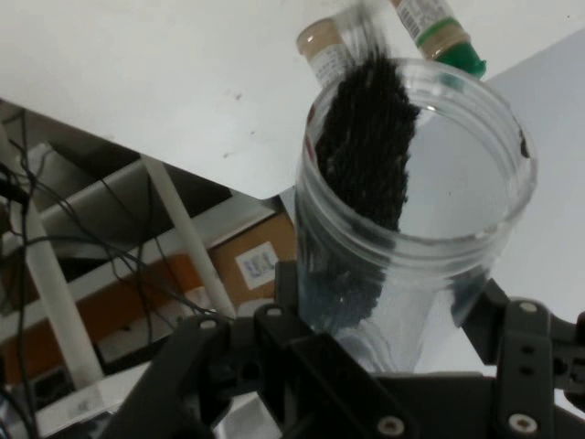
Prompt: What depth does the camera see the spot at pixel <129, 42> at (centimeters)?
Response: The depth is 35.5 cm.

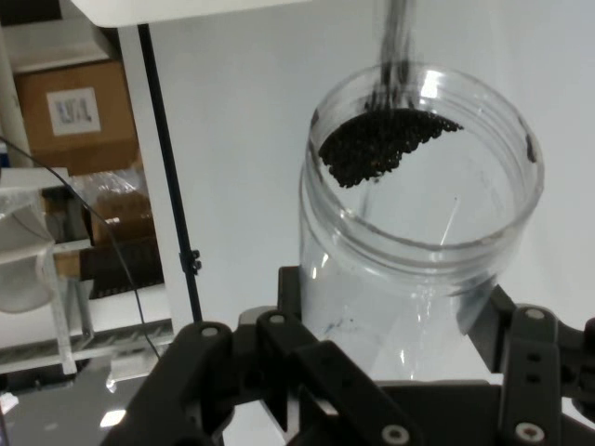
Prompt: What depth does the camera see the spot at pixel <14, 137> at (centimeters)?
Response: The depth is 105.8 cm.

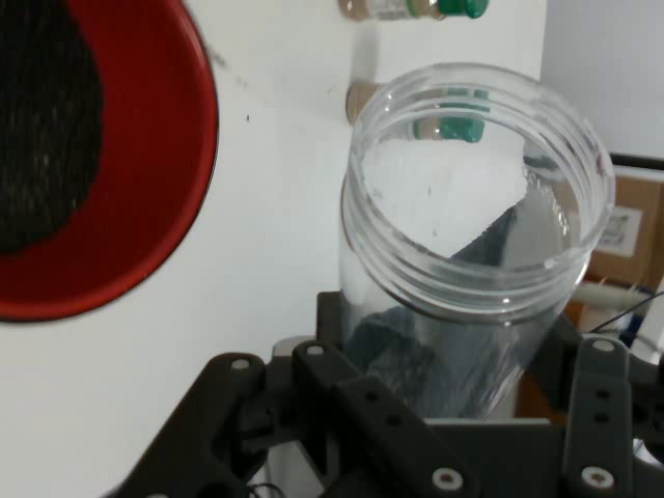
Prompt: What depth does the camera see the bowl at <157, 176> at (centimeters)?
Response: The depth is 30.1 cm.

